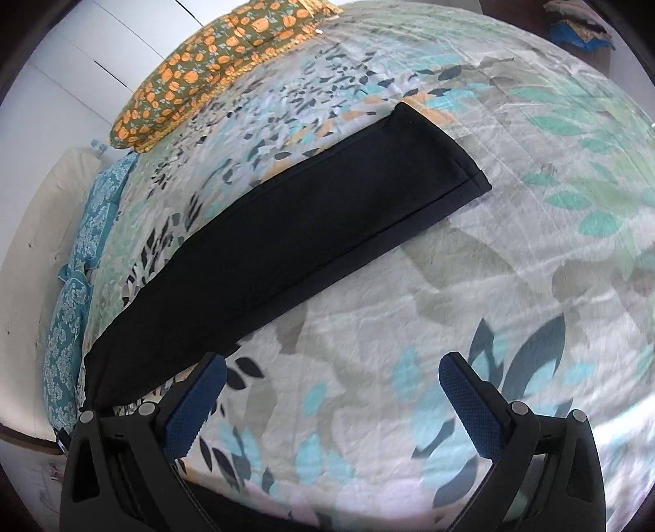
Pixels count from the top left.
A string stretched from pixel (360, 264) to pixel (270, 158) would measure 7.4 inches.
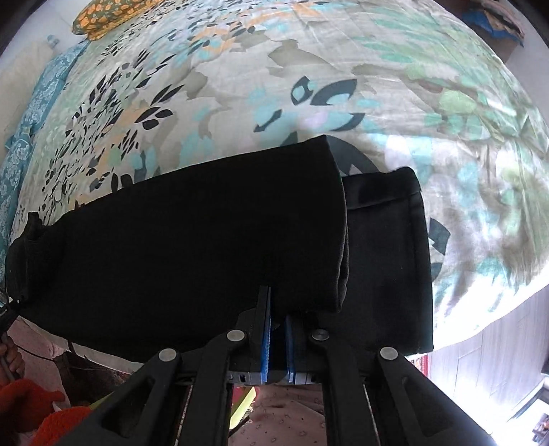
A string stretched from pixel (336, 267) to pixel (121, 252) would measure 7.2 inches.
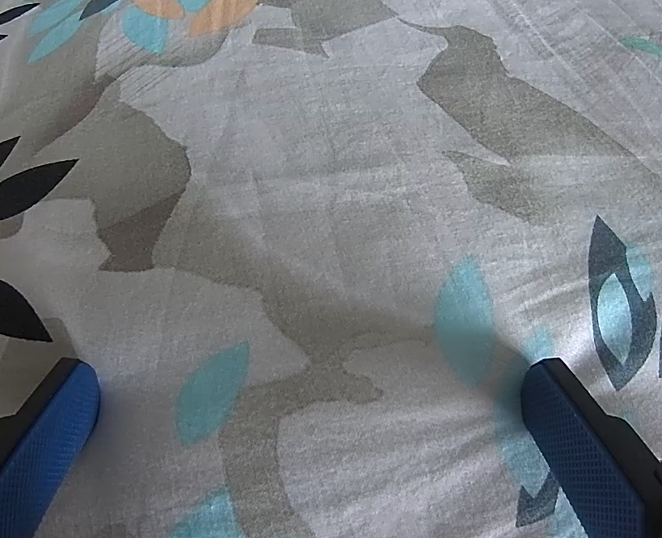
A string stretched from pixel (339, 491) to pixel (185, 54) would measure 6.0 inches.
